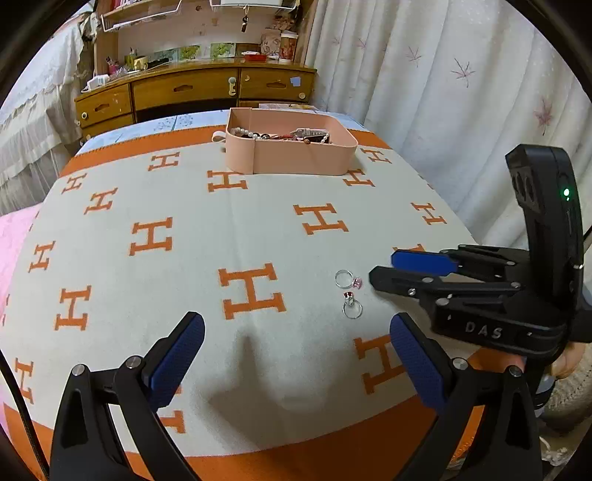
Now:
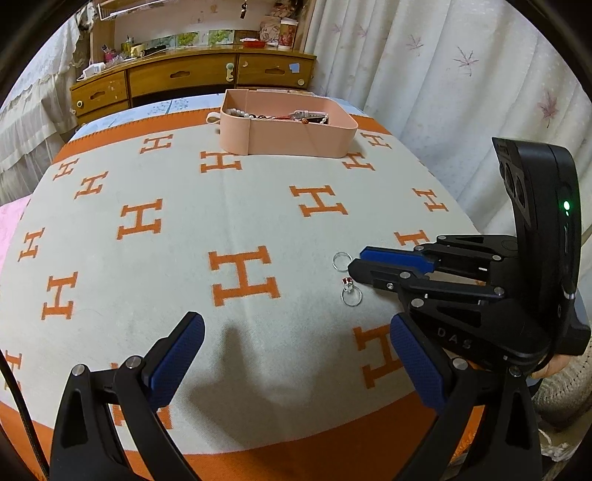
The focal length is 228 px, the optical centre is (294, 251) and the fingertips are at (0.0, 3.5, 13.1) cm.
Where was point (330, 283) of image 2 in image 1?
[332, 298]
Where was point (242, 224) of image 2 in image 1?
[249, 242]
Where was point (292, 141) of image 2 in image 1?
[295, 160]
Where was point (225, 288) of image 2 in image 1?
[235, 303]
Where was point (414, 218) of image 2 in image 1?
[412, 232]
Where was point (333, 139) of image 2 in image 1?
[334, 157]
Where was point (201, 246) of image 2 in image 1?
[211, 263]
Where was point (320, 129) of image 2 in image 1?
[322, 148]
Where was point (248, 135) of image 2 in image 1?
[253, 155]
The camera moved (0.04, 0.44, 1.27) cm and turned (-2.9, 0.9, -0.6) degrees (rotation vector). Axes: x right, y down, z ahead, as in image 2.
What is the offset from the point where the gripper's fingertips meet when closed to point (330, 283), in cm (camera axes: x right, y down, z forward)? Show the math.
In image 1: (332, 298)
Lens distortion: small
With the camera's turn undone = (332, 298) rotated by (2.9, -0.9, 0.6) degrees = (328, 286)
Parallax in y = 286 - 283 = 3 px, too small to triangulate
Depth: about 16.9 cm
Right of the camera = (x - centre x) * depth / focal length = (330 - 294) * 16.9 / 228 = 2.7 cm
Down from the camera = (y - centre y) * depth / focal length = (283 - 251) * 16.9 / 228 = 2.4 cm
Offset = (right, down, depth) - fingertips = (2.7, 2.4, 16.9) - (0.0, 3.5, 13.1) = (2.7, -1.1, 3.8) cm
If I closed now, would that point be between the fingertips? no
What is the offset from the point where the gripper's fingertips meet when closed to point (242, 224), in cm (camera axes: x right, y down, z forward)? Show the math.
In image 1: (249, 242)
Lens distortion: small
With the camera's turn undone = (249, 242) rotated by (2.9, -0.9, 0.6) degrees = (245, 230)
Parallax in y = 230 - 224 = 6 px, too small to triangulate
Depth: about 18.7 cm
Right of the camera = (x - centre x) * depth / focal length = (242 - 294) * 18.7 / 228 = -4.3 cm
Down from the camera = (y - centre y) * depth / focal length = (224 - 251) * 18.7 / 228 = -2.2 cm
Offset = (right, down, depth) - fingertips = (-4.3, -2.2, 18.7) - (0.0, 3.5, 13.1) = (-4.3, -5.7, 5.6) cm
If I closed now, would that point be between the fingertips? no
